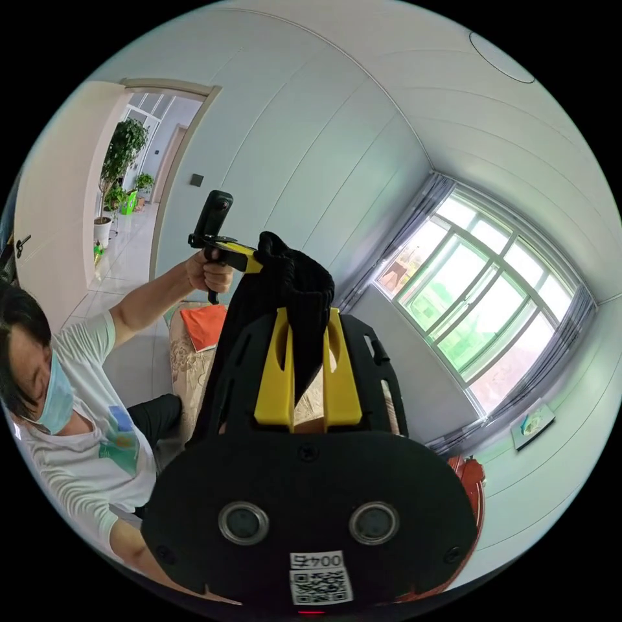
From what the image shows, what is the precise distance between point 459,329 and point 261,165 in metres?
3.690

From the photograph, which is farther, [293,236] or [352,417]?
[293,236]

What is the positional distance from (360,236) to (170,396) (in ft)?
11.563

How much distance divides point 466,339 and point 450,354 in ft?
1.141

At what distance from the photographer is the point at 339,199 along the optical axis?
2.463 metres

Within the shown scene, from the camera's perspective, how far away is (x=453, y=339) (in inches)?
96.60

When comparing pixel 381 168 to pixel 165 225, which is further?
pixel 381 168

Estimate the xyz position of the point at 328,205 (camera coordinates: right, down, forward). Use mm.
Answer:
(232, -1701, 2488)

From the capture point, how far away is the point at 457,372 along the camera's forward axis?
231.6 centimetres

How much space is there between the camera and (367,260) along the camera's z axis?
361.4 cm

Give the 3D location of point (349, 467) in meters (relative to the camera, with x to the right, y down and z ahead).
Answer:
(0.011, 0.044, 0.043)

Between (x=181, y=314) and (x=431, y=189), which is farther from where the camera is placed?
(x=431, y=189)

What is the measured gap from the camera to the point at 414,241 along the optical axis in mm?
3076

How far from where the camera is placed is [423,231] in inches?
115.69

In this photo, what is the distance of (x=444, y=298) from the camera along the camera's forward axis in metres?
2.640

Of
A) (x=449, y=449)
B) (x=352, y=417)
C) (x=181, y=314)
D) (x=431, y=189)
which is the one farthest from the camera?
(x=431, y=189)

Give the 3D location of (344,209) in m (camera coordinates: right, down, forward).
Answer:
(0.494, -1.731, 2.627)

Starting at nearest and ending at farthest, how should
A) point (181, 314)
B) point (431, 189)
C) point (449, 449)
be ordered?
1. point (181, 314)
2. point (449, 449)
3. point (431, 189)

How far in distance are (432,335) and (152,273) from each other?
453.2 centimetres

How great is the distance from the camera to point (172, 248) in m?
1.992

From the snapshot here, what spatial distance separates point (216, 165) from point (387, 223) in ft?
9.936

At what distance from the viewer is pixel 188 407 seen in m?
1.132

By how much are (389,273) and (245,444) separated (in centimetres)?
389.1
